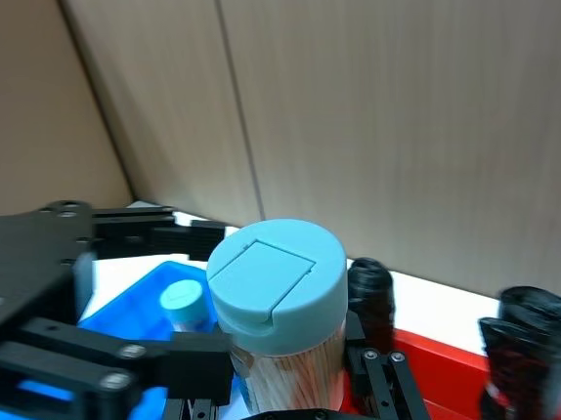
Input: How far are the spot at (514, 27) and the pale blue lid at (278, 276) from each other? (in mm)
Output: Roughly 348 mm.
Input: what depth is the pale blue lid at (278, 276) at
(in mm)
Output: Estimated at 114 mm.
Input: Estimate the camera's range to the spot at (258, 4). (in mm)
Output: 475 mm from the camera.
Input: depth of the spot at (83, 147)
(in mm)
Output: About 785 mm from the camera.
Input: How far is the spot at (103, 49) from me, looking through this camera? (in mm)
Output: It's roughly 703 mm from the lens.
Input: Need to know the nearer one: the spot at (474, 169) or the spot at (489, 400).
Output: The spot at (489, 400), it seems.
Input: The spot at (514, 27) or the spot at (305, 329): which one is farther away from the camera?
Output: The spot at (514, 27).
